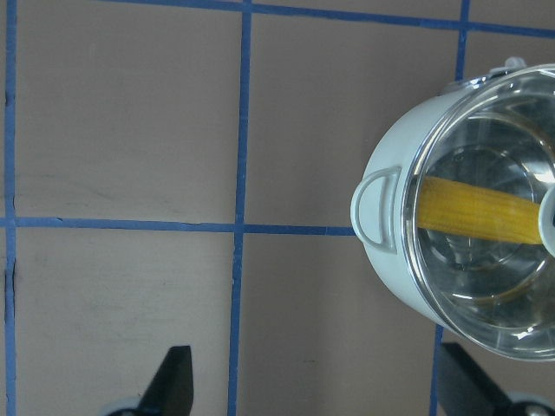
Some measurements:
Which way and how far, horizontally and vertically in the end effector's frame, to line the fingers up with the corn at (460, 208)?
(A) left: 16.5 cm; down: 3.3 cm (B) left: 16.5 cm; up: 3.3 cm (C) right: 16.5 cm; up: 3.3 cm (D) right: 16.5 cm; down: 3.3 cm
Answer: (C) right: 16.5 cm; up: 3.3 cm
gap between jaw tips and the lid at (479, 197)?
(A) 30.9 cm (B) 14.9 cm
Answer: (A) 30.9 cm
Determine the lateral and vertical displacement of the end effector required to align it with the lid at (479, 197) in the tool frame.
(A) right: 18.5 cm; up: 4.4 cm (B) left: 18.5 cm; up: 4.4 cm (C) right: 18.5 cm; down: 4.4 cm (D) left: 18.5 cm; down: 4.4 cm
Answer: (A) right: 18.5 cm; up: 4.4 cm
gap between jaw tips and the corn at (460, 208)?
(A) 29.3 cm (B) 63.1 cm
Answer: (A) 29.3 cm
